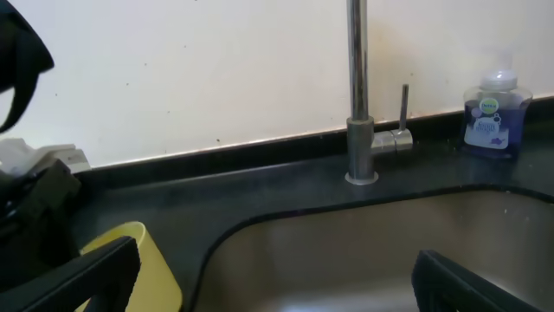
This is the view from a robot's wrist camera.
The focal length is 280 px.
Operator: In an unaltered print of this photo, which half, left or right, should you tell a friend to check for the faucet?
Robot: right
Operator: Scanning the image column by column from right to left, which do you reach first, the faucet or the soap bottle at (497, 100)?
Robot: the soap bottle
